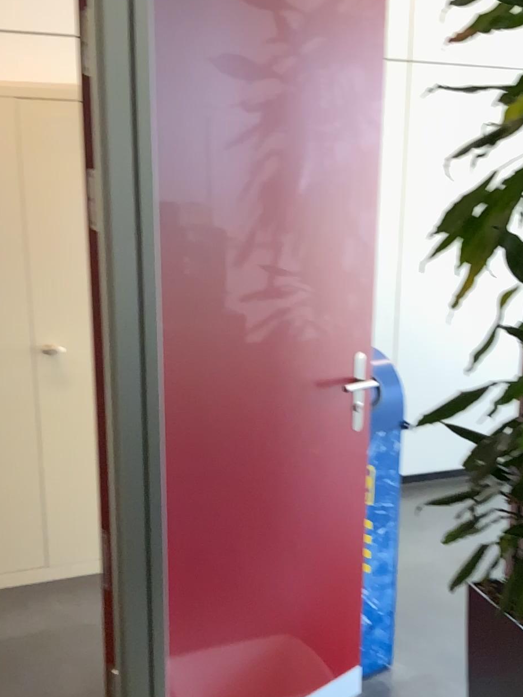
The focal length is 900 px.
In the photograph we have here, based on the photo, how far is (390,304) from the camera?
4682mm

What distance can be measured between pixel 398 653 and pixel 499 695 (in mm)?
1261

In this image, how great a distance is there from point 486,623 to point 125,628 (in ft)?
2.67

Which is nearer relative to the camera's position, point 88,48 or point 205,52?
point 88,48

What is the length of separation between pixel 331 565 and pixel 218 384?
766 millimetres

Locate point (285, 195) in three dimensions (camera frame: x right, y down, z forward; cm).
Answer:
(6, -38, 227)

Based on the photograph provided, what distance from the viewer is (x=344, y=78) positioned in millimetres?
2377

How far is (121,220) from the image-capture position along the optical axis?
1.80m

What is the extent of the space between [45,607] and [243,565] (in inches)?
53.7

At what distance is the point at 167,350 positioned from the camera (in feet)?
6.79

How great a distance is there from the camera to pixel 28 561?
361 cm

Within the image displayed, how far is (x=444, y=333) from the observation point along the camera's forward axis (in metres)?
4.65

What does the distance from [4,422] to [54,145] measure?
105cm

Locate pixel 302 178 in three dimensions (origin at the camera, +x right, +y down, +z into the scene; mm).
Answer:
(104, -429, 2308)

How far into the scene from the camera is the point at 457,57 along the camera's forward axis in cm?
437

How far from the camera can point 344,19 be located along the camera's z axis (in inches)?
92.0

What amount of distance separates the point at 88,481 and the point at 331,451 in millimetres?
1450

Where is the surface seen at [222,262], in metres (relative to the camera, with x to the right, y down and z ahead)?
(-0.09, -0.20, 2.15)

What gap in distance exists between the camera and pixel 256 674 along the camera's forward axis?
244cm
